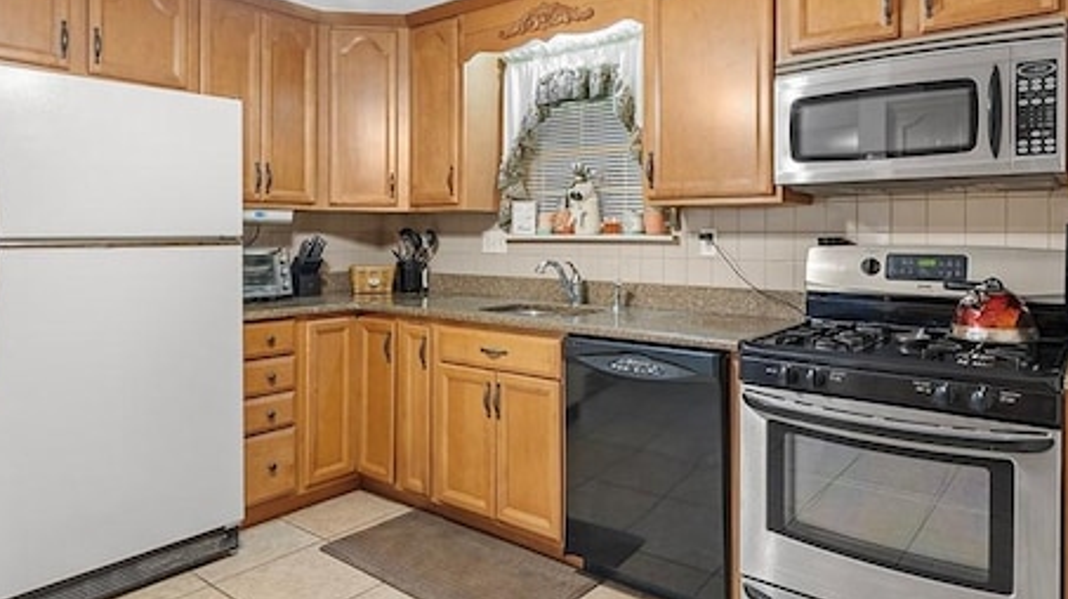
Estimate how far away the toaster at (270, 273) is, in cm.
343.9
